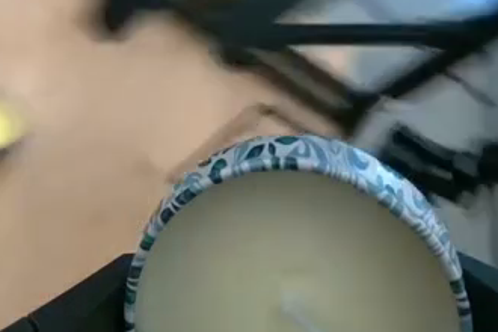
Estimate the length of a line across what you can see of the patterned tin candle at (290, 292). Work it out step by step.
Actual span ~ 5.8 cm
Endpoints: (126, 292), (465, 292)
Span in the image = 465 - 126 = 339 px
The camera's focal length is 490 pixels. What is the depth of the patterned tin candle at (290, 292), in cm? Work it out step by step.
Distance from the camera = focal length * actual span / span in the image = 490 * 5.8 / 339 = 8.4 cm
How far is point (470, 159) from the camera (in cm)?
79.5
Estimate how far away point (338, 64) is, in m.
0.801
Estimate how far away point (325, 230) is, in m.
0.084
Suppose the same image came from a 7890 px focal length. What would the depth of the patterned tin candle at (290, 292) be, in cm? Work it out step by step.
Distance from the camera = focal length * actual span / span in the image = 7890 * 5.8 / 339 = 135.0 cm
